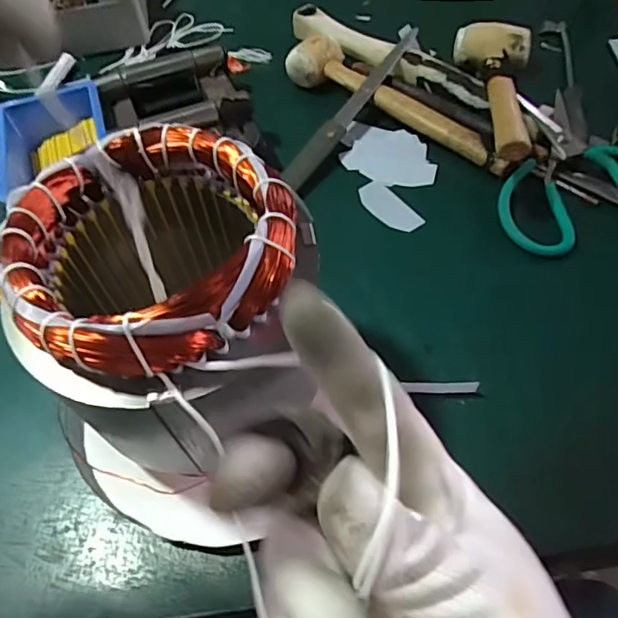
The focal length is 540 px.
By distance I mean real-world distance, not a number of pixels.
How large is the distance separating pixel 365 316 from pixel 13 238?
0.842 ft

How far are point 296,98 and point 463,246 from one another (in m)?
0.278

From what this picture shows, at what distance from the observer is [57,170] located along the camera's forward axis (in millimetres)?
272

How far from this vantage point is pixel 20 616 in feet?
1.044

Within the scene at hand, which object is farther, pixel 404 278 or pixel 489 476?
pixel 404 278

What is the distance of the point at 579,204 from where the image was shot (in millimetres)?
466

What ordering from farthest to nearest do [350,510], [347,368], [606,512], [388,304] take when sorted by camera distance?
[388,304] → [606,512] → [347,368] → [350,510]

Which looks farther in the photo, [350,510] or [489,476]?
[489,476]

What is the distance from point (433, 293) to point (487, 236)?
75mm

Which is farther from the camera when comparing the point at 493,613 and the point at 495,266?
the point at 495,266

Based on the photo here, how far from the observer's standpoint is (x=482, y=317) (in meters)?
0.413

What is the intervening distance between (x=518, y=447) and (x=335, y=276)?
0.619ft

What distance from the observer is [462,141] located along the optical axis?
1.648 ft

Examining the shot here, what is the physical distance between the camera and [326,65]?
1.890 feet

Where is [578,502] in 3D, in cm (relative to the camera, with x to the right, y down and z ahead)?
(16.6, 11.9, 33.1)

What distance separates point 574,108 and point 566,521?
0.398m

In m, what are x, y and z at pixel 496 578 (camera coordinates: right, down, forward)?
(0.051, 0.073, 0.147)

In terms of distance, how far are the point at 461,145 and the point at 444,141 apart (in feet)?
0.059

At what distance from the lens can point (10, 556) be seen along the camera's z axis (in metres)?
0.338

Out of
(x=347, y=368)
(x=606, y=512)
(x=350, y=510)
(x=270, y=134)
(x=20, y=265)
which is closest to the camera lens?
(x=350, y=510)

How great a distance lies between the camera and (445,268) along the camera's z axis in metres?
0.441

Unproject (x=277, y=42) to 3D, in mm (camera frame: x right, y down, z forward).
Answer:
(-40, -341, 688)

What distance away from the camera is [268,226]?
0.241 m
